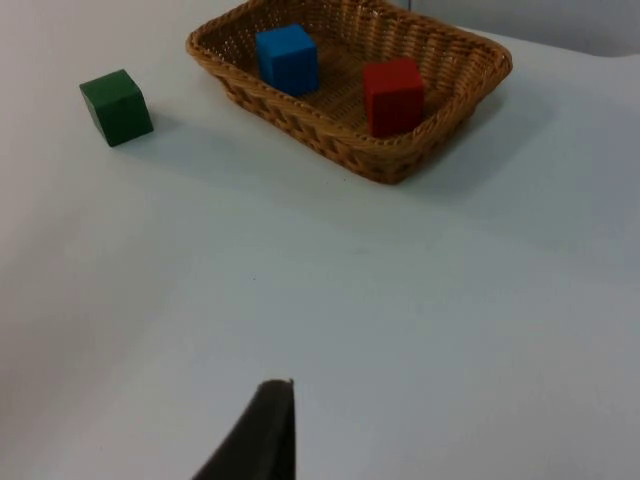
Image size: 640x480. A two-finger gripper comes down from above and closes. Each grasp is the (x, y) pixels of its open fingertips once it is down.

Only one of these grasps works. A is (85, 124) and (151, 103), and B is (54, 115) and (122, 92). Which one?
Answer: A

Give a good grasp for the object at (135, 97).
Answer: [[85, 125], [151, 101]]

